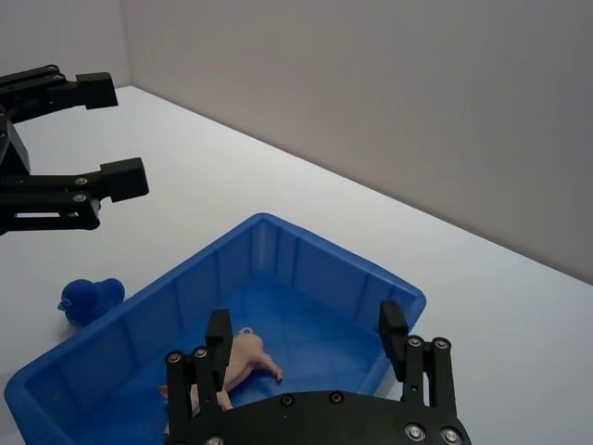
point <518, 80> further from lens than the pig
=> Yes.
How far is the box at <306, 260> from where the picture was taken? Answer in a sentence.
=> Measured from the camera, the box at <306, 260> is 14.0 inches away.
I'd like the distance from the camera to point <276, 186>. Tell me briefly.
=> The camera's distance to point <276, 186> comes out to 21.5 inches.
